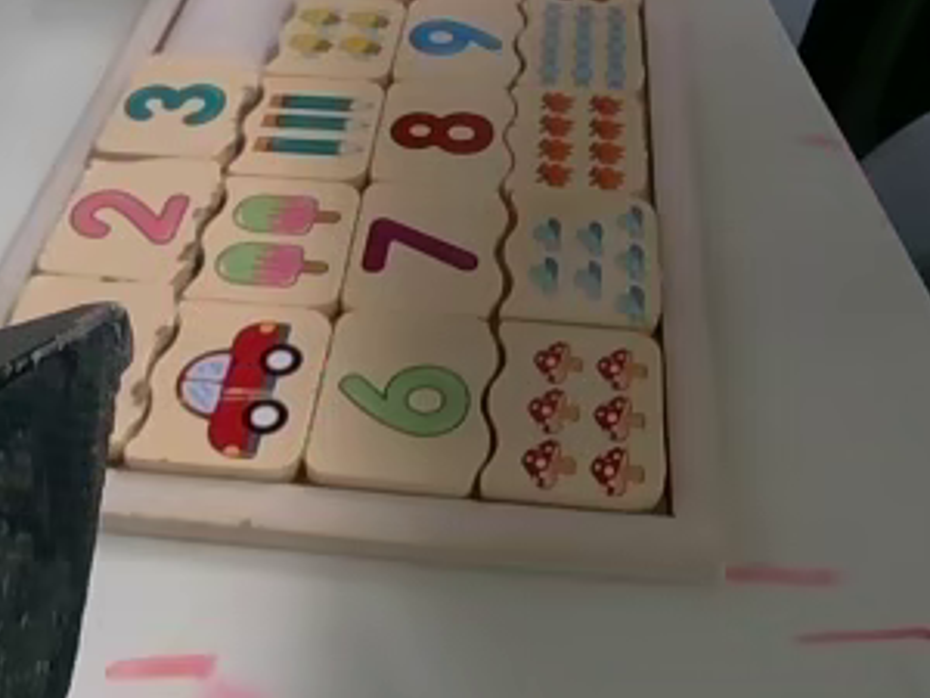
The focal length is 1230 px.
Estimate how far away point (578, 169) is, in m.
0.245
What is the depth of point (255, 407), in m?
0.196
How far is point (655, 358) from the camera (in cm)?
20.7
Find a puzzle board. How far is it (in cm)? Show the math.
Pixel: (376, 175)
Edges: (33, 215), (695, 261)
Size in pixels = √((695 - 33)² + (261 - 215)²) = 664 px
Physical size ≈ 12.6 cm
Distance from the camera = focal length × physical size / size in pixels = 1230 × 12.6 / 664 = 23.3 cm
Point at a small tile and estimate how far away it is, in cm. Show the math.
Pixel: (584, 252)
Edges: (506, 251), (657, 266)
Size in pixels = √((657 - 506)² + (266 - 251)²) = 152 px
Physical size ≈ 2.8 cm
Distance from the camera = focal length × physical size / size in pixels = 1230 × 2.8 / 152 = 22.7 cm
